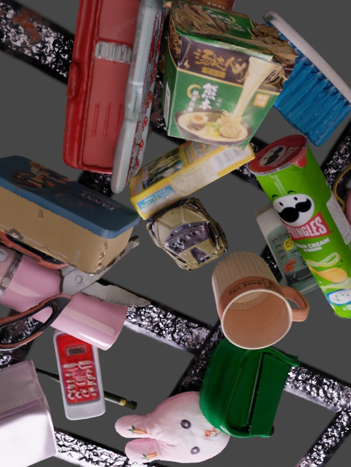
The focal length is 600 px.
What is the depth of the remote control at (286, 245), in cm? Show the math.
Edge pixels: (259, 210), (305, 293)
Actual size across the view: about 12.1 cm
Size in the image = sqrt((305 - 259)^2 + (293 - 210)^2) = 95 px
Depth = focal length * actual size / size in the image = 600 * 12.1 / 95 = 76.4 cm
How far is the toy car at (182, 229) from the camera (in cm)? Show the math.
Edge pixels: (167, 206), (206, 264)
Actual size across the view: about 8.1 cm
Size in the image = sqrt((206 - 167)^2 + (264 - 206)^2) = 70 px
Depth = focal length * actual size / size in the image = 600 * 8.1 / 70 = 69.4 cm
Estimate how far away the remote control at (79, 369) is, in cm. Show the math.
Edge pixels: (62, 332), (76, 420)
Actual size across the view: about 12.0 cm
Size in the image = sqrt((76 - 62)^2 + (420 - 332)^2) = 89 px
Depth = focal length * actual size / size in the image = 600 * 12.0 / 89 = 80.9 cm
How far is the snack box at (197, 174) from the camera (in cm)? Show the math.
Edge pixels: (134, 208), (249, 144)
Actual size across the view: about 14.7 cm
Size in the image = sqrt((249 - 134)^2 + (208 - 144)^2) = 132 px
Depth = focal length * actual size / size in the image = 600 * 14.7 / 132 = 66.8 cm
